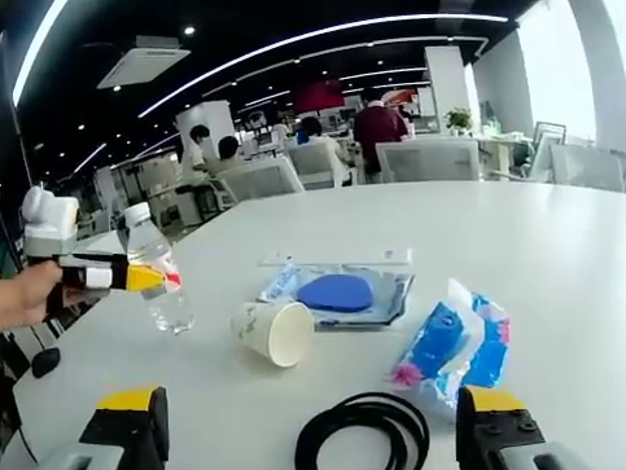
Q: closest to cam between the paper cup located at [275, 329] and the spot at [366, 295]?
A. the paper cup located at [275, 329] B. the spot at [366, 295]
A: A
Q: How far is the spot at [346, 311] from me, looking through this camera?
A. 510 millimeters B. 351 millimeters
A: B
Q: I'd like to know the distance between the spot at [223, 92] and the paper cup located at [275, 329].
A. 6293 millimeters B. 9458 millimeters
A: A
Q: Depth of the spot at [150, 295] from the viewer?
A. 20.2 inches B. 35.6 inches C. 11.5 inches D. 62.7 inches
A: C
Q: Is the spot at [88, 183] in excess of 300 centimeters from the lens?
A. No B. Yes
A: B
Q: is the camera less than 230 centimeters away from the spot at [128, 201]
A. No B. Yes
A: A
